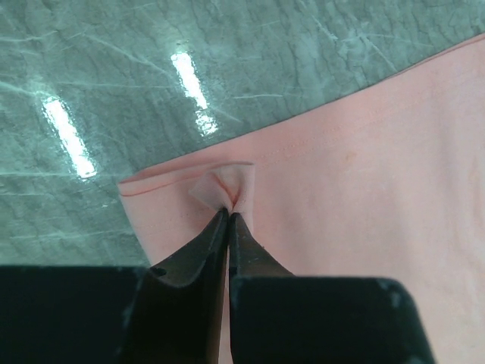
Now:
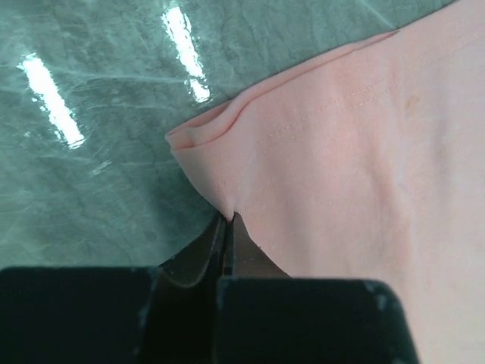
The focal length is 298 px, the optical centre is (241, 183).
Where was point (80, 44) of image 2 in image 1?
out of view
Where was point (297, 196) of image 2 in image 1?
hidden
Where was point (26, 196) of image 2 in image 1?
out of view
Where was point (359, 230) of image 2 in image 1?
hidden
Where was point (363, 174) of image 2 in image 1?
hidden
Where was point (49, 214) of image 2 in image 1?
out of view
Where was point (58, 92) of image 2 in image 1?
out of view
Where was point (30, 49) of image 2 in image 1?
out of view
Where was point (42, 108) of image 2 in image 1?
out of view
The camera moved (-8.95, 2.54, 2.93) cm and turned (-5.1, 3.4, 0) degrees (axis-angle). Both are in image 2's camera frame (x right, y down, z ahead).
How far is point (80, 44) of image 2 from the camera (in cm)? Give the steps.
In image 1: out of view, so can't triangulate
Estimated depth ≈ 11.6 cm
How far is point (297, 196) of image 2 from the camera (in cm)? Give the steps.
In image 1: hidden, so can't triangulate
Estimated depth ≈ 16.3 cm
